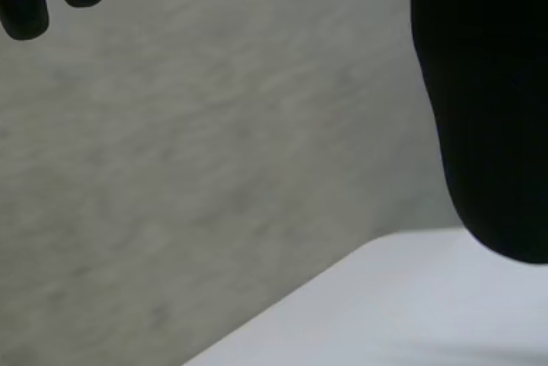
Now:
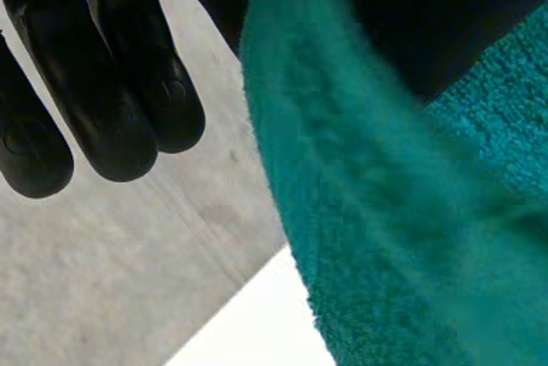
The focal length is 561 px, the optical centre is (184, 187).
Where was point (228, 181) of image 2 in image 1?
[45, 328]
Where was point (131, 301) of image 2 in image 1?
out of view
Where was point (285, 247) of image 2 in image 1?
out of view
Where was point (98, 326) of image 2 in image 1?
out of view
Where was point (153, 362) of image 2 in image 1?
out of view
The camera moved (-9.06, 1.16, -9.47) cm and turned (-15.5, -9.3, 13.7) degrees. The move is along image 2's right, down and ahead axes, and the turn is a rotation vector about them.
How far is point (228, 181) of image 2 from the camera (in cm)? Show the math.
Match in image 1: (45, 328)
Lens distortion: small
With the camera's turn undone = (45, 328) rotated by (15.5, 9.3, -13.7) degrees = (159, 190)
Parallax in x = 159 - 228 = -69 px
Pixels from centre = 159 - 184 = -25 px
Depth = (focal length × move right - pixels from centre × move ahead) / parallax = (561 × (-9.06) - (-25) × (-9.47)) / (-69) = (-5082.66 - 236.75) / (-69) = -5319.41 / (-69) = 77.1 cm
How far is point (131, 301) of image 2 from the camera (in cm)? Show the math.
Match in image 1: out of view, so can't triangulate
Estimated depth ≈ 71.8 cm
